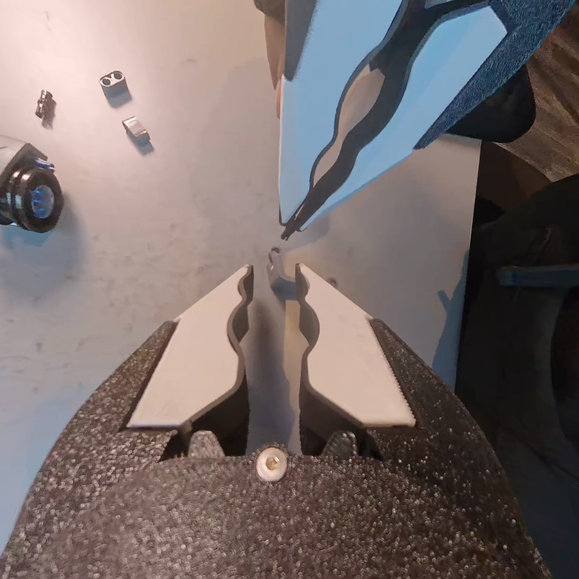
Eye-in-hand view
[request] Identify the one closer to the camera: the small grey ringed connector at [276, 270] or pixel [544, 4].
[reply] pixel [544, 4]
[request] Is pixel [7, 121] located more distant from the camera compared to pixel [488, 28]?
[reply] Yep
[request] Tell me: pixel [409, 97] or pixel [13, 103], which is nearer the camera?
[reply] pixel [409, 97]
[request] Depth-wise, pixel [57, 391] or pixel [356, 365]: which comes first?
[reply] pixel [356, 365]
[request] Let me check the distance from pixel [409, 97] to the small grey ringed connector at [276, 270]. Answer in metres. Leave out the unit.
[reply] 0.106
